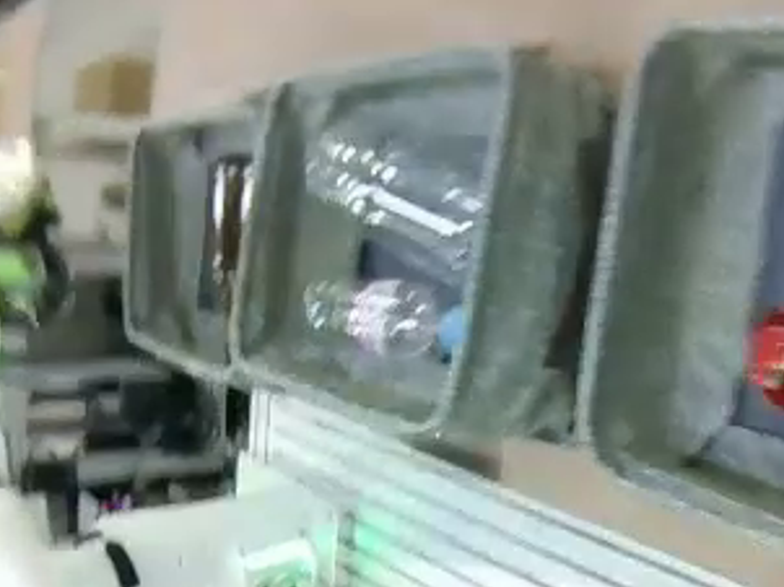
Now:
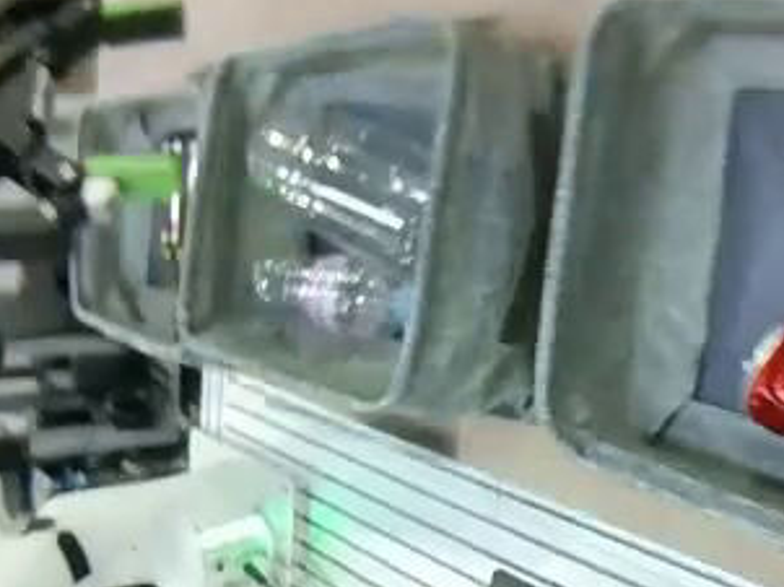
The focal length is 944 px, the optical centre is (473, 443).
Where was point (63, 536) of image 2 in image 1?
[110, 546]
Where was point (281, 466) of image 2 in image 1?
[327, 491]
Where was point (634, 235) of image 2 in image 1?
[678, 262]
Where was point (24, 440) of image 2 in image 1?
[71, 463]
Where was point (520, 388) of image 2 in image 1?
[563, 412]
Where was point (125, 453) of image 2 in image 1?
[172, 477]
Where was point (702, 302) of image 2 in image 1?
[743, 330]
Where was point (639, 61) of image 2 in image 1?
[689, 90]
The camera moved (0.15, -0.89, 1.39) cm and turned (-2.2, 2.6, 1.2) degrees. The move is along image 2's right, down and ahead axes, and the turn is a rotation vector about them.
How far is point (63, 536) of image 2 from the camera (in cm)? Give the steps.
Match in image 1: (110, 546)
Lens distortion: too large to triangulate
Estimated depth ≈ 92.0 cm
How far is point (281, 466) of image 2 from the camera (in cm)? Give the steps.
Match in image 1: (327, 491)
Lens distortion: small
Without the rotation = (327, 491) rotated by (2.2, -2.6, -1.2) degrees = (284, 458)
Parallax in y = 458 − 466 = -8 px, too small to triangulate
Estimated depth ≈ 103.5 cm
